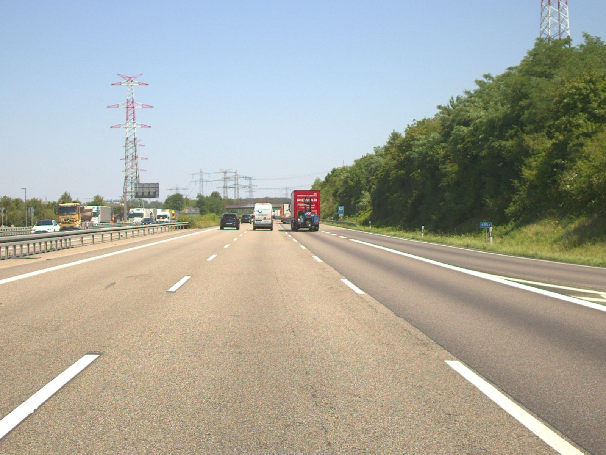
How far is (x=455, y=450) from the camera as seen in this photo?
8741 mm

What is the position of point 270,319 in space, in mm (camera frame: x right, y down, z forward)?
(-474, 1343, 19103)

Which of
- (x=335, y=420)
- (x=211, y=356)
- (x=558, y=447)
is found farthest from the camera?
(x=211, y=356)

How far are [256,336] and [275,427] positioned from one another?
720 centimetres

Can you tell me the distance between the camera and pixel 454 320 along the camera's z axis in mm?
19666

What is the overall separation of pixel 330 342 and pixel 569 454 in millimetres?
7412

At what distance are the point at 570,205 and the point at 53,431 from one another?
6096cm

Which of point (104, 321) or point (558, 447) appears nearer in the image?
point (558, 447)

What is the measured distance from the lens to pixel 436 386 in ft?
38.9

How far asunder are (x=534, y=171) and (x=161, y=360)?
218 ft

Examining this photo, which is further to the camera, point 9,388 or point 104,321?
point 104,321

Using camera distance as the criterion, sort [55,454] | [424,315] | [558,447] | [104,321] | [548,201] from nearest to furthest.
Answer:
[55,454], [558,447], [104,321], [424,315], [548,201]

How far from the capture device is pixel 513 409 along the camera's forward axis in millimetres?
10532

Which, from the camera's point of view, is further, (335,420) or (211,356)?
(211,356)

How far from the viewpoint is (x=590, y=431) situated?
30.8 ft

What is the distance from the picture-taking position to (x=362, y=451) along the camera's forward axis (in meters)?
8.48

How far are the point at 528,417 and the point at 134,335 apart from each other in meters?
7.37

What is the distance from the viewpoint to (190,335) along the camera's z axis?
1638 centimetres

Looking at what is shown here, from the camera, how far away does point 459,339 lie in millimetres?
16420

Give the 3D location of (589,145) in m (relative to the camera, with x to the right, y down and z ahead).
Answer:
(14.75, -4.17, 67.22)

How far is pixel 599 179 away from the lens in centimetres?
6137

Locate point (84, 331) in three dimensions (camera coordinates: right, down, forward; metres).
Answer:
(-2.84, 1.34, 16.82)

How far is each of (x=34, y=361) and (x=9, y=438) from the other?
4.45m
